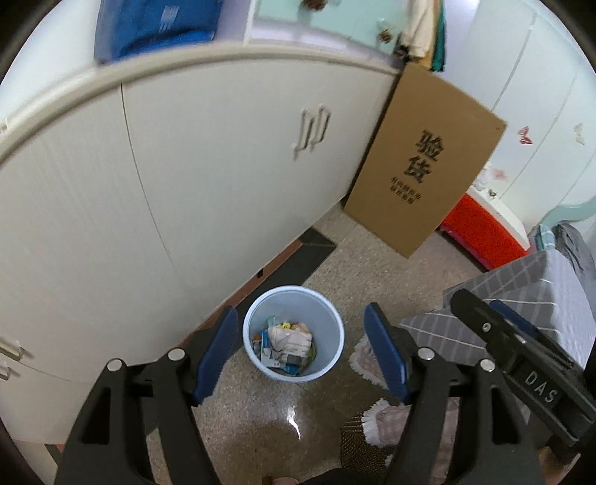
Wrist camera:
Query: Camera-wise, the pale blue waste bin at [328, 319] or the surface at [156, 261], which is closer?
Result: surface at [156, 261]
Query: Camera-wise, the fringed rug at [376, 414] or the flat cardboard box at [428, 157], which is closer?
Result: fringed rug
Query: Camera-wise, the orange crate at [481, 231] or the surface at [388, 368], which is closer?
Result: surface at [388, 368]
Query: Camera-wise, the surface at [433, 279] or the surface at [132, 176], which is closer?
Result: surface at [132, 176]
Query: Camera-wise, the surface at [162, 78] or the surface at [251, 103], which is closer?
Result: surface at [162, 78]
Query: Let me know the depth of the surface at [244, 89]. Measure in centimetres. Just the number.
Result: 26.5
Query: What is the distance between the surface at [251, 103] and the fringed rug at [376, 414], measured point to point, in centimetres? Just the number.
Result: 58.4
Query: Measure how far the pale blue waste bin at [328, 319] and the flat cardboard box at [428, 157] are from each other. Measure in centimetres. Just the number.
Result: 71.9
